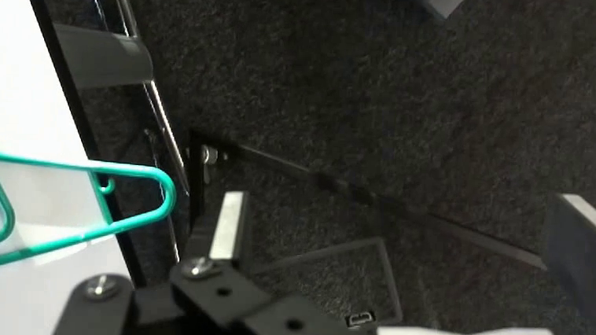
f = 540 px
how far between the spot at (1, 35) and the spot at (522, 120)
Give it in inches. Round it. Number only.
42
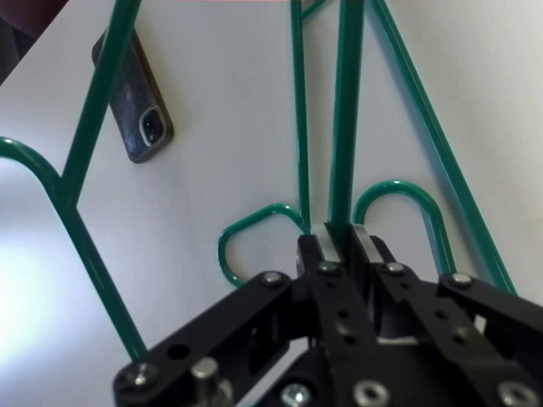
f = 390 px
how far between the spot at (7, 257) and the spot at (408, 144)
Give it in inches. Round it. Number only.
30
